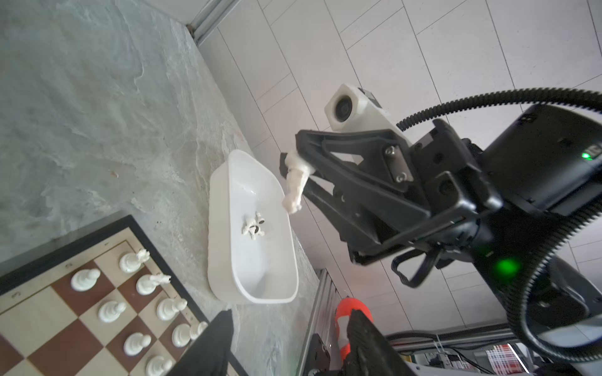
The forward offset of the white plastic chessmen at (139, 341) from the gripper's fingertips along the gripper's axis is 5.9 cm.
Weighing the white plastic tub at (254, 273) against the white pawn at (170, 306), the one closer to the hand is the white pawn.
The gripper, to aim squarely at the white plastic chessmen at (139, 341), must move in the image down.
